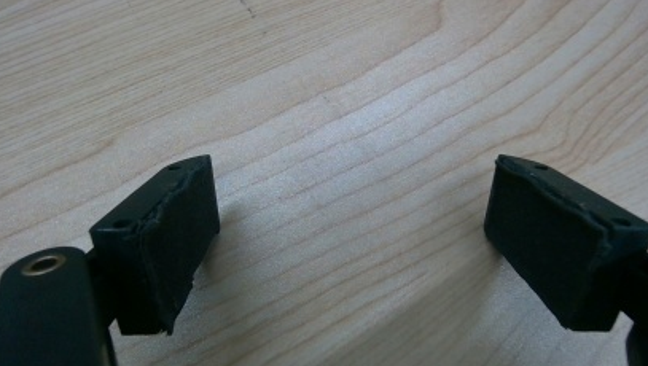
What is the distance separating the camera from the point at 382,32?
13.6cm

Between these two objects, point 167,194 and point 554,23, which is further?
point 554,23

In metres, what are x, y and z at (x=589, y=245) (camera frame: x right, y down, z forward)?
(0.046, 0.011, 0.058)

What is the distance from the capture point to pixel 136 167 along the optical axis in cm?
11.3

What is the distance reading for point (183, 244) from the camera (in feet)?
0.248

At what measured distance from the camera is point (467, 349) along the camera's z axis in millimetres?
90

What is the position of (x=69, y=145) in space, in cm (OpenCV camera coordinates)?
(-8.5, -1.3, 11.6)

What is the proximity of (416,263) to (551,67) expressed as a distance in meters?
0.094

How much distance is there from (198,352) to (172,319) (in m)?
0.028

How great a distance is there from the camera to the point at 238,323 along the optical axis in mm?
94

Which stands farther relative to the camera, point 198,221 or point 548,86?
point 548,86

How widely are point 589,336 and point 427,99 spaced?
3.35 inches

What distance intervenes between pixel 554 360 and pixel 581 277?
0.145 feet

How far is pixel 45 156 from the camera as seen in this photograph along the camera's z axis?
114 millimetres

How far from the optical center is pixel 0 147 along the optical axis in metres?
0.116

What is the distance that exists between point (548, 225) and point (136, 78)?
0.136 metres

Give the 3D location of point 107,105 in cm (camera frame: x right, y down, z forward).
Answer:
(-7.6, -2.7, 12.2)

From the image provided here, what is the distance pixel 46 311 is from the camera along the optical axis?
53 millimetres

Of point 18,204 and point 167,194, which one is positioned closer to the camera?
point 167,194

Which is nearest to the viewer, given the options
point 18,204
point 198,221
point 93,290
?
point 93,290

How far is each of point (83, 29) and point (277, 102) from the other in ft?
0.280

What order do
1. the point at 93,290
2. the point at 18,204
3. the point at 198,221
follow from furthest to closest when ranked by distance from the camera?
the point at 18,204
the point at 198,221
the point at 93,290

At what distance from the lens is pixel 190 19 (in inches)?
5.45
